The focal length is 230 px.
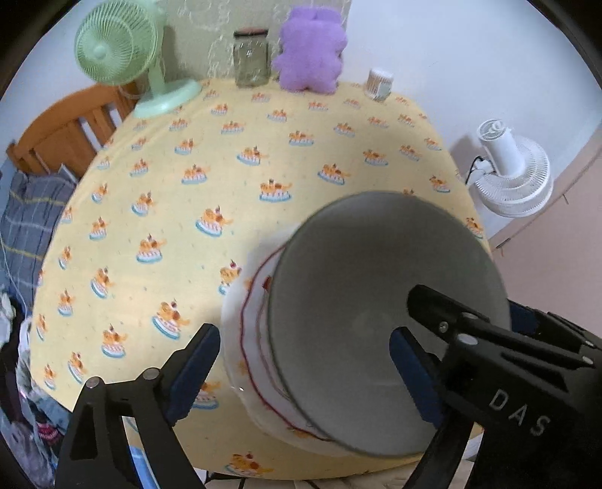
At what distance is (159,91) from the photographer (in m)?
0.34

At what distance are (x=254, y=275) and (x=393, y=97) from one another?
21.48 inches

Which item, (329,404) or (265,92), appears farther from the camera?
(265,92)

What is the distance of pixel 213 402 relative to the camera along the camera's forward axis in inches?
6.74

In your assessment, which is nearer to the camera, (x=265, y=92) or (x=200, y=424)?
(x=200, y=424)

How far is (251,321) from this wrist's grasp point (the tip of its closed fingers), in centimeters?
4.8

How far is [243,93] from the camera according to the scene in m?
0.38

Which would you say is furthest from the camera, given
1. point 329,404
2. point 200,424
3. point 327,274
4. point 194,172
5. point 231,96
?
point 231,96

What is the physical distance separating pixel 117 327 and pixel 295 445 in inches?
8.48

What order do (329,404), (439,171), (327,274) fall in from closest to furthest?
(329,404)
(327,274)
(439,171)

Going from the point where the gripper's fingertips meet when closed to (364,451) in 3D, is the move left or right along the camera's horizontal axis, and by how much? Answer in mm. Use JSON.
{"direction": "right", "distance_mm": 24}

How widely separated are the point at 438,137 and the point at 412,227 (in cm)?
41.9

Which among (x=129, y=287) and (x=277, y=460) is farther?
(x=129, y=287)

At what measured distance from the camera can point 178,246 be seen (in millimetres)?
231

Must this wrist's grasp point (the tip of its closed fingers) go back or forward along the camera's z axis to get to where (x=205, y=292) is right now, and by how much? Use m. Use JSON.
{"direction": "forward", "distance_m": 0.084}

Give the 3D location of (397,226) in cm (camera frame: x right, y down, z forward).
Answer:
(5.2, -2.0, 11.8)

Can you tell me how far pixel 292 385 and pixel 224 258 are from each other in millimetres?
180

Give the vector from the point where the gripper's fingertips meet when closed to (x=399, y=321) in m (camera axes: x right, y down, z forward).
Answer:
(0.061, 0.003, 0.005)

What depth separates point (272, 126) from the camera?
1.069ft

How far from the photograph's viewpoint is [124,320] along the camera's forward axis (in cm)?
19.1

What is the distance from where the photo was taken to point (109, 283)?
8.02 inches

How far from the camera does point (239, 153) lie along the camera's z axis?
0.29 meters

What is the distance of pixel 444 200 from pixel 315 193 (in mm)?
204

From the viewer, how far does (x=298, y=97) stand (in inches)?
14.80

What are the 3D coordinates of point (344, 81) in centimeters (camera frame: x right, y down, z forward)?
(10.1, -45.0, 43.8)

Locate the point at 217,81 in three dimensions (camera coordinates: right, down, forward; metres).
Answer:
(-0.209, -0.440, 0.403)

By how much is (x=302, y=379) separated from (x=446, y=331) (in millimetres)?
64
